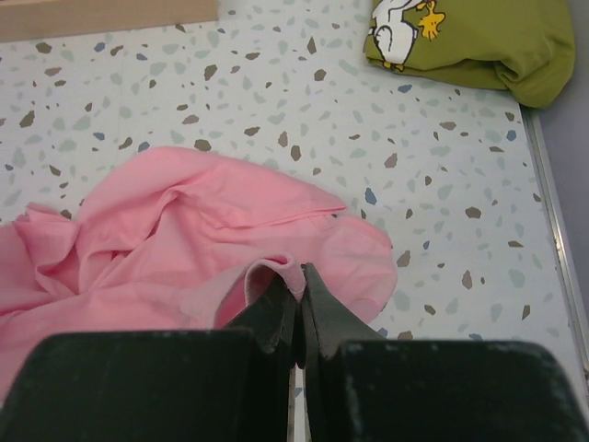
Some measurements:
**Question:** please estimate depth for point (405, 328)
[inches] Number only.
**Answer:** 15.4

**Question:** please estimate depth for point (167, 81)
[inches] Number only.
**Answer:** 17.9

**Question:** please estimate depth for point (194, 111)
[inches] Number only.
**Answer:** 17.5

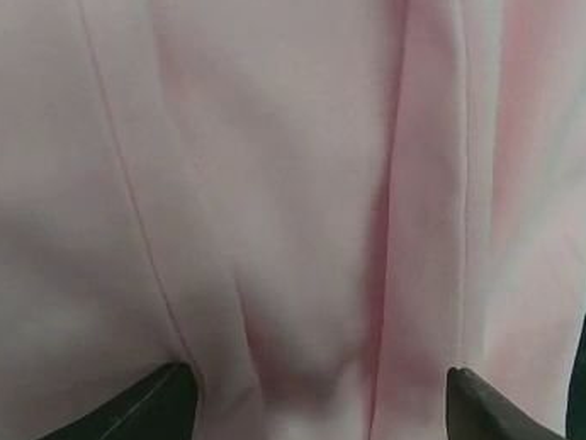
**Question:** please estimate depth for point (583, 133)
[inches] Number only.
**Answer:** 6.7

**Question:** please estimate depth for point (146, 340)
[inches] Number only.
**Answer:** 5.4

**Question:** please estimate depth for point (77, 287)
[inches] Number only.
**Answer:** 5.1

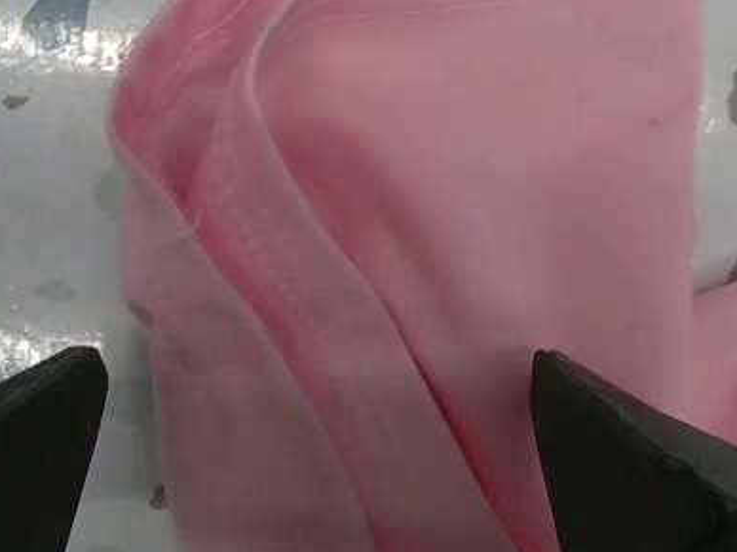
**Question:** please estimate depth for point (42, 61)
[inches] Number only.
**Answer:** 6.1

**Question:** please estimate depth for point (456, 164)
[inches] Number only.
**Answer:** 6.0

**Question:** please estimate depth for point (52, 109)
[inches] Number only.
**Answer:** 6.2

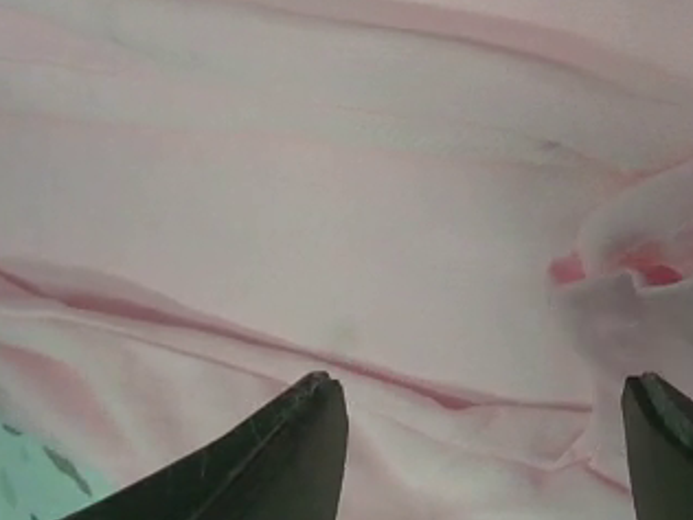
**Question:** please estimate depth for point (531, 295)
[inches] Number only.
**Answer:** 7.6

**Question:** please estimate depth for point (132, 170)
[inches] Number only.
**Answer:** 10.8

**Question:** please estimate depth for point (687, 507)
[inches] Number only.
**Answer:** 3.9

